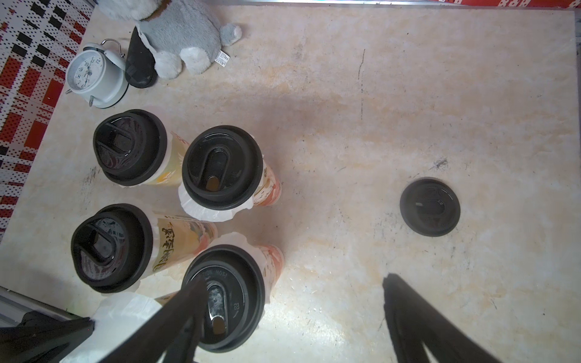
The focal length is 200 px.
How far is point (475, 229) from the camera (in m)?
0.333
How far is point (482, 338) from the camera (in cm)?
30.5
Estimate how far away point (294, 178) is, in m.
0.395
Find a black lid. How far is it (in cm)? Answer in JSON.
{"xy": [222, 160], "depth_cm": 21.8}
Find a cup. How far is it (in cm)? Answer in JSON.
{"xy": [130, 241], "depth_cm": 21.6}
